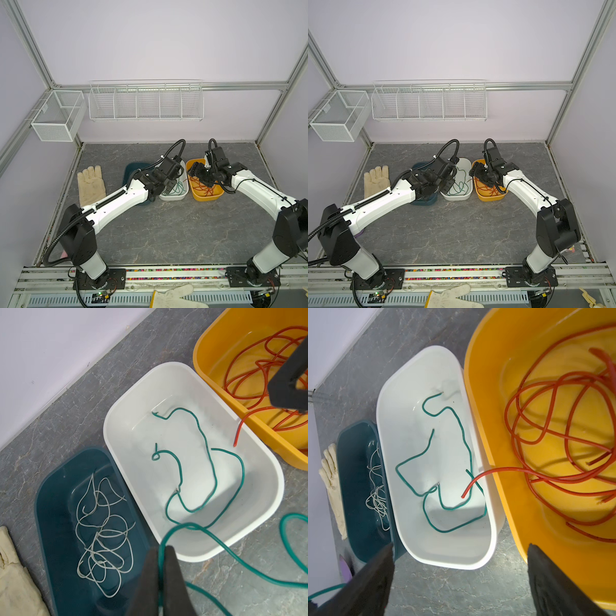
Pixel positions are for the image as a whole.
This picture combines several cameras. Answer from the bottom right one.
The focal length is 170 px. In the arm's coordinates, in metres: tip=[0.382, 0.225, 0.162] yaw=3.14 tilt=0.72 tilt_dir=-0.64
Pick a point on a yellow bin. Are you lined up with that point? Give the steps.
Yellow bin: at (488, 401)
Going straight down, the gripper lands at: (507, 509)
Offset right in the image ~ -0.032 m
Offset up in the image ~ 0.100 m
Image right, in the arm's axes = (cos(yaw), sin(yaw)) = (cos(3.14), sin(3.14)) = (-1.000, 0.002)
Image up, in the arm's axes = (-sin(yaw), cos(yaw)) = (-0.002, -1.000)
Move = offset right * image right + offset up * image up = -0.032 * (-1.000, 0.002) + 0.100 * (-0.002, -1.000) = (0.032, -0.100) m
New position = tip + move = (0.382, 0.225) + (0.032, -0.100) = (0.414, 0.125) m
Length of the move = sqrt(0.032**2 + (-0.100)**2) = 0.105 m
Lined up (within 0.02 m)? 0.105 >= 0.02, so no
